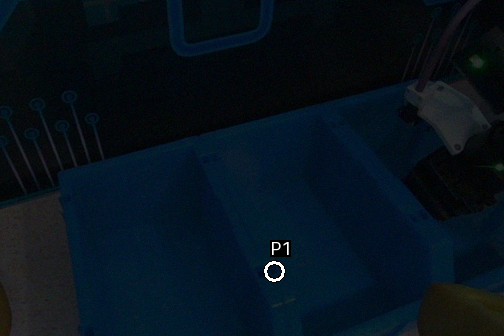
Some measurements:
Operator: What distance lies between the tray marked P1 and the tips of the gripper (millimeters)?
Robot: 266
